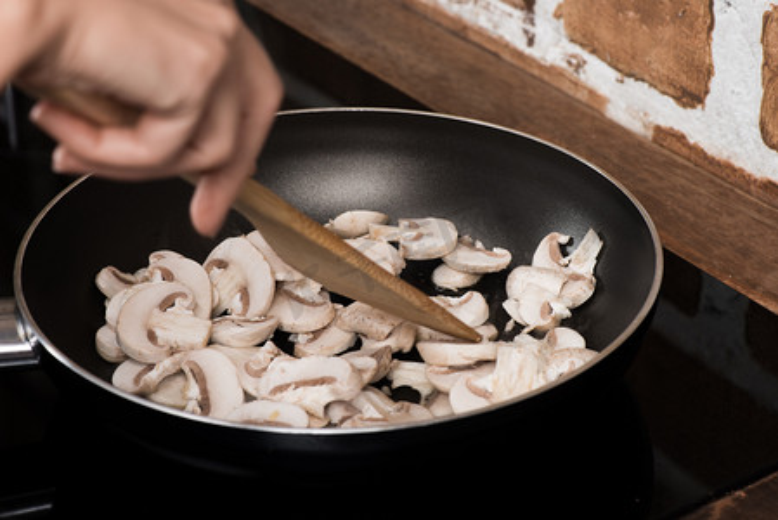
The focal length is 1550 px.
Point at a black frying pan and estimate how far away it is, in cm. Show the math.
Position in the image: (326, 188)
Edges: (19, 302), (648, 219)
Apparent span = √((648 − 19)² + (302 − 219)²) = 634 px
True span ≈ 29.1 cm
Depth = focal length × true span / apparent span = 1550 × 29.1 / 634 = 71.1 cm
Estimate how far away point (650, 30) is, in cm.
79.0
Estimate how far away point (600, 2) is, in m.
0.816
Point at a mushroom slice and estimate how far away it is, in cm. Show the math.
Position in the image: (311, 382)
Edges: (260, 382), (361, 382)
Apparent span = 361 − 260 = 101 px
True span ≈ 4.0 cm
Depth = focal length × true span / apparent span = 1550 × 4.0 / 101 = 61.4 cm
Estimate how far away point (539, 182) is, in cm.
72.6
